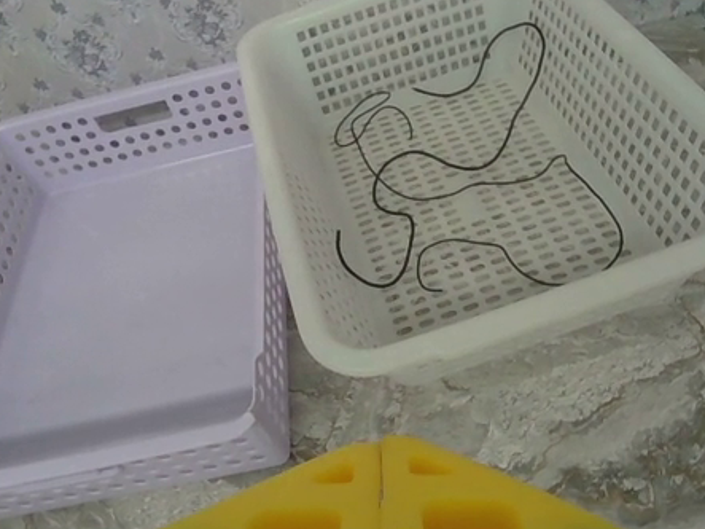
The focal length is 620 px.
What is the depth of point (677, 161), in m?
0.382
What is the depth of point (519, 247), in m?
0.443
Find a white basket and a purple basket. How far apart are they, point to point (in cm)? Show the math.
White basket: pixel (530, 314), depth ≈ 29.5 cm
Purple basket: pixel (116, 284), depth ≈ 50.3 cm
Gap across the image ≈ 28.3 cm
Depth gap = 50.3 - 29.5 = 20.8 cm
Distance = sqrt(gap across the image^2 + depth gap^2) = sqrt(28.3^2 + 20.8^2) = 35.1 cm
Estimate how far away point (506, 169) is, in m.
0.493
